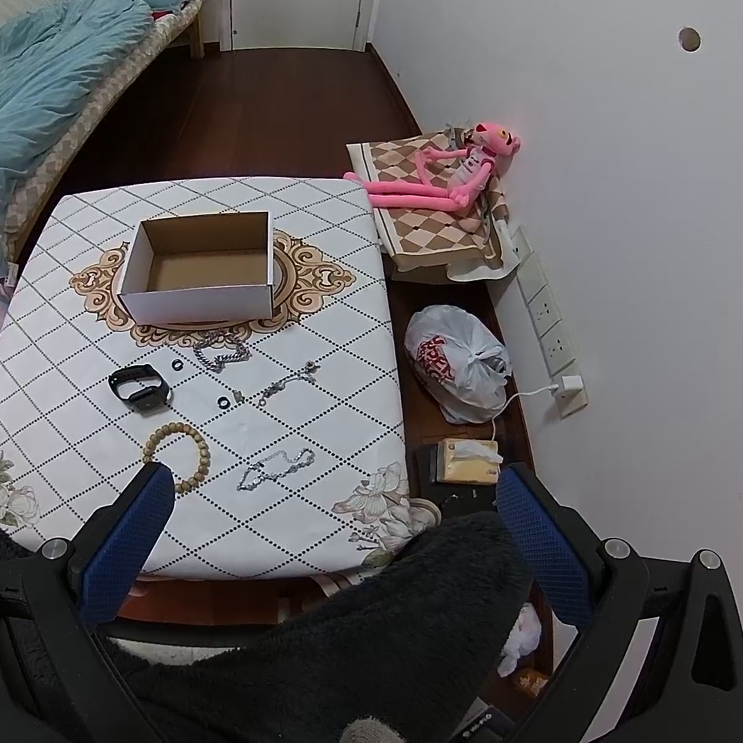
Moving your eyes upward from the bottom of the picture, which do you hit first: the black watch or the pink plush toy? The black watch.
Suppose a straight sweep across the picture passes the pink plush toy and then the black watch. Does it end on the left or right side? Left.
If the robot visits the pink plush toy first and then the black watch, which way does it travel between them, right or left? Left.
